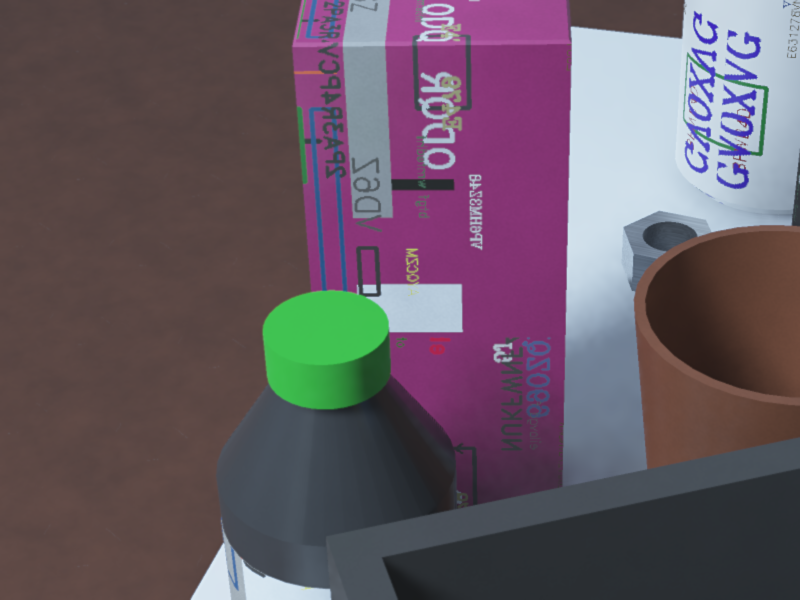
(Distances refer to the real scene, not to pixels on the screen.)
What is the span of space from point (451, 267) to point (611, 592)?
10.5cm

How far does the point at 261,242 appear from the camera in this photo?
2068mm

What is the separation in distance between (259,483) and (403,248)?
0.080 metres

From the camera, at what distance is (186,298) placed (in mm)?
1980

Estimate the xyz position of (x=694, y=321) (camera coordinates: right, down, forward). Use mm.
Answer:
(83, 6, 505)

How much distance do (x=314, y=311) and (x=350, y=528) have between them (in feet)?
0.172

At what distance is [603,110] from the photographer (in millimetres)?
788

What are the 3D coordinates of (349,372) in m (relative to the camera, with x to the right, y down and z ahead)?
(-0.012, 0.017, 0.415)

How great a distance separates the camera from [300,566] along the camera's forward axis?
429mm

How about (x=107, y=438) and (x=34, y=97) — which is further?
(x=34, y=97)

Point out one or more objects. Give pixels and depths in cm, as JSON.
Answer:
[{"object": "box", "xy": [449, 210], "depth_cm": 46.5}]

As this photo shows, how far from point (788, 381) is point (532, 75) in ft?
0.450

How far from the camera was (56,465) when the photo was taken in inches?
69.03

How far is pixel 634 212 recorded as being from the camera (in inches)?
28.32

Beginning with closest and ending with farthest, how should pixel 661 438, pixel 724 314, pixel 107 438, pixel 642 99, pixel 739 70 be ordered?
pixel 661 438 < pixel 724 314 < pixel 739 70 < pixel 642 99 < pixel 107 438

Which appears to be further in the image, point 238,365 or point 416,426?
point 238,365

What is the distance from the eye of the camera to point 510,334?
1.599ft

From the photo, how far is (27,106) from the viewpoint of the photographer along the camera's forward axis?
2.356m
